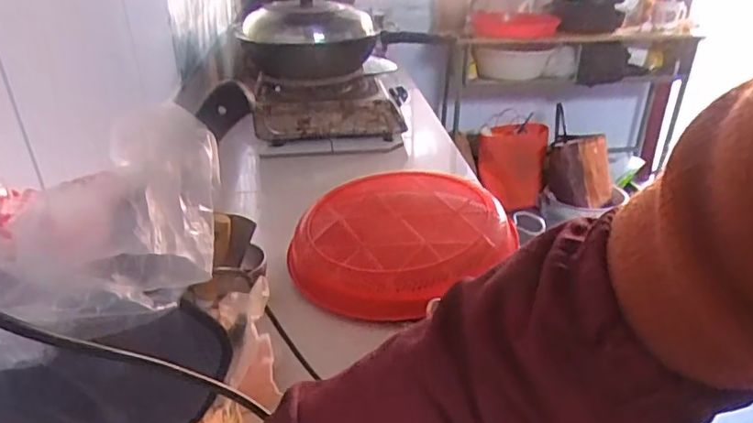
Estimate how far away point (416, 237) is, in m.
0.85
